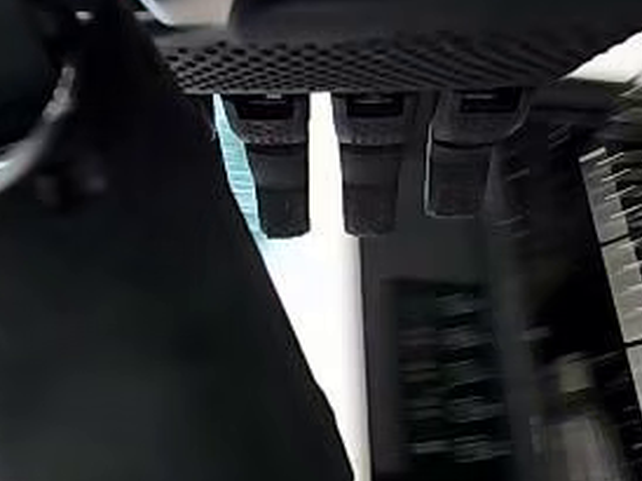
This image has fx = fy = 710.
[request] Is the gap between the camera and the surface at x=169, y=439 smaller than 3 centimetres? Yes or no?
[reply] No.
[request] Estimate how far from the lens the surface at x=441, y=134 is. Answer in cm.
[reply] 15.5
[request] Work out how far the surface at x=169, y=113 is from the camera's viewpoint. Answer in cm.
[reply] 5.7
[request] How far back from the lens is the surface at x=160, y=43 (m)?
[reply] 0.064
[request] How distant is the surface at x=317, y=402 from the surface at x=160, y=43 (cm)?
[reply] 3.9
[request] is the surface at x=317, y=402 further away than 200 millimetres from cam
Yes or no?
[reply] No.
